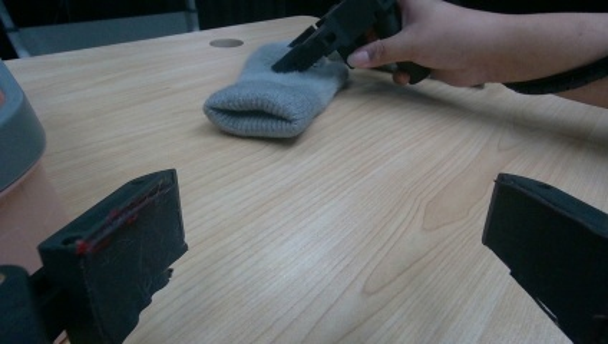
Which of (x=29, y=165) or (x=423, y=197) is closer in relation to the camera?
(x=29, y=165)

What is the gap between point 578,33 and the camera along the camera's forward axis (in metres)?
0.23

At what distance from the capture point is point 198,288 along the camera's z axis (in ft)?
0.47

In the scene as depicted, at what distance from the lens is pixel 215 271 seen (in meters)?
0.15

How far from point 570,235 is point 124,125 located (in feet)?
0.95

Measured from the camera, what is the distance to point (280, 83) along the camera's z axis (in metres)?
0.28

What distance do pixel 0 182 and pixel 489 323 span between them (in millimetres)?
183

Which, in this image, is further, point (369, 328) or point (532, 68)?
point (532, 68)

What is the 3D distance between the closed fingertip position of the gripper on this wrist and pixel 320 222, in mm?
72

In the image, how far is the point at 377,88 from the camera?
1.162 feet

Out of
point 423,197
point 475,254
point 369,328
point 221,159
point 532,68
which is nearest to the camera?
point 369,328

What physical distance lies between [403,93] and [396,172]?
15.5 cm

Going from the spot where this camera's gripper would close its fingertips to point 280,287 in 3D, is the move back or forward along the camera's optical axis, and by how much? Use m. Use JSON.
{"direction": "forward", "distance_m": 0.034}

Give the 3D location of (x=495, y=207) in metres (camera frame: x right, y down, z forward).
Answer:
(0.054, 0.010, 0.087)

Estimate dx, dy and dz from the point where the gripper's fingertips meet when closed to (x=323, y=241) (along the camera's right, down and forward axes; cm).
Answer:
(0.1, 3.1, 5.7)

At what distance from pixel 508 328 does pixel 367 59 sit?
23.9cm

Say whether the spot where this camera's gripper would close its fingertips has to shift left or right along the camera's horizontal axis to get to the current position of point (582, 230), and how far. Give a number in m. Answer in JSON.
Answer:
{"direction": "right", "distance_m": 0.047}

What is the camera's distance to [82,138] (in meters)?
0.24

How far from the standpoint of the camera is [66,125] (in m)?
0.26

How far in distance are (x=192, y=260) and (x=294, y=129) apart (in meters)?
0.12

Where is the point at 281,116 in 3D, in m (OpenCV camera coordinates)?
(-0.017, -0.041, 0.233)

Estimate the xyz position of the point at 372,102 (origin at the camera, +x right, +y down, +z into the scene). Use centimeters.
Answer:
(7.0, -7.2, 32.1)

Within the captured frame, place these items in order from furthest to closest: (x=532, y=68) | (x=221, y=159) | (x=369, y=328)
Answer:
(x=532, y=68), (x=221, y=159), (x=369, y=328)

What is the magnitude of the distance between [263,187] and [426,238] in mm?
105

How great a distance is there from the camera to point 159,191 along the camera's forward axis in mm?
79

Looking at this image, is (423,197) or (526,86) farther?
(526,86)

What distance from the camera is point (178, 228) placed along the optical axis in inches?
3.52
